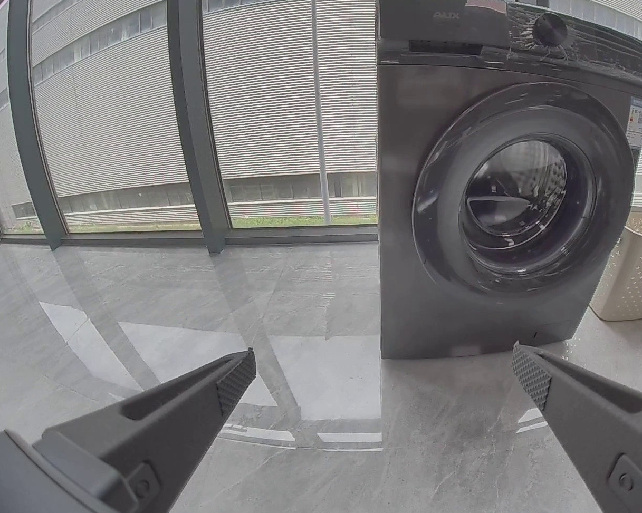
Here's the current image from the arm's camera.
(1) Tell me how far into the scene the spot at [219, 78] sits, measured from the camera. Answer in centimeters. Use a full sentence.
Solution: Looking through the camera, the spot at [219, 78] is about 105.9 centimeters away.
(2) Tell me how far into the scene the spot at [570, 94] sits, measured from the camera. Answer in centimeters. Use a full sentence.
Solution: Looking through the camera, the spot at [570, 94] is about 29.2 centimeters away.
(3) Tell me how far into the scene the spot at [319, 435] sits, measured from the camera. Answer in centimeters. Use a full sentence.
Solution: Looking through the camera, the spot at [319, 435] is about 58.9 centimeters away.
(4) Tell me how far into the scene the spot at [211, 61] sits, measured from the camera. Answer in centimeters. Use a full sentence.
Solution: Looking through the camera, the spot at [211, 61] is about 102.0 centimeters away.
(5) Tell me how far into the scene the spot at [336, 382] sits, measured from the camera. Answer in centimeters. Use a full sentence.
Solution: Looking through the camera, the spot at [336, 382] is about 70.3 centimeters away.
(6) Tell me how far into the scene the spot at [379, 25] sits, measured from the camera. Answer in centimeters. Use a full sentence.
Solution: Looking through the camera, the spot at [379, 25] is about 31.2 centimeters away.
